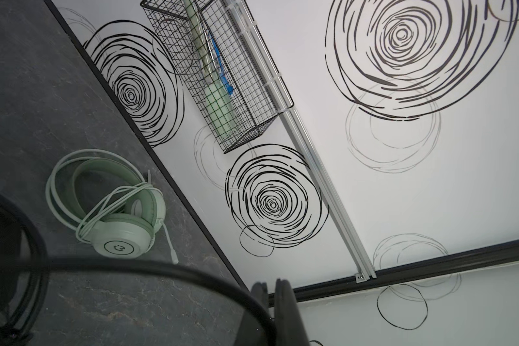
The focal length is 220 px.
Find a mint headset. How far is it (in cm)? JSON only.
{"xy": [122, 222], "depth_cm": 41.1}
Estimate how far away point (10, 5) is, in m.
0.467
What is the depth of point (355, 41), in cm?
45.6
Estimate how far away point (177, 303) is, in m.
0.542
